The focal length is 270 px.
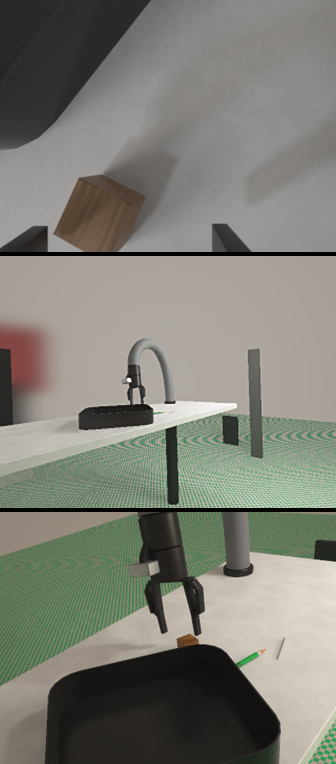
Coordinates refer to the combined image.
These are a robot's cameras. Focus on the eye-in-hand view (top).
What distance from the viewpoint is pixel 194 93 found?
17.0cm

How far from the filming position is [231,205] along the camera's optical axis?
0.16 meters

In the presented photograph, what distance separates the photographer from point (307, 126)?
0.519 ft

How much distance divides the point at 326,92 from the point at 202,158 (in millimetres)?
81

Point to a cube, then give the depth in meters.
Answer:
(99, 216), 0.137 meters

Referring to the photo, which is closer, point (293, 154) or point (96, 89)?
point (293, 154)

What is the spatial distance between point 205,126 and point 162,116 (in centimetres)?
2.8

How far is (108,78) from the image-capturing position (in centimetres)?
18.0

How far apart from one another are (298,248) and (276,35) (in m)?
0.12

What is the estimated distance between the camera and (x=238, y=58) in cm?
16.8

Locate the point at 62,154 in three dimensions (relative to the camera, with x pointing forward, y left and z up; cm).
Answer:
(17.8, 6.9, -1.9)

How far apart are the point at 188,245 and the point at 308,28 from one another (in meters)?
0.15

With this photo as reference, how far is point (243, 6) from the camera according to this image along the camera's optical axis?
17.2 centimetres

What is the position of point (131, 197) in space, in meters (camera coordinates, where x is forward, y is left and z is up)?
(0.150, 0.020, -0.039)

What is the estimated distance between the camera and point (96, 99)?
0.18 m

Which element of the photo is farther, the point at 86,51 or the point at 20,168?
the point at 20,168

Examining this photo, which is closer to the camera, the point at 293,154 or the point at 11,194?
the point at 293,154

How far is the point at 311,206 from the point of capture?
0.501 ft
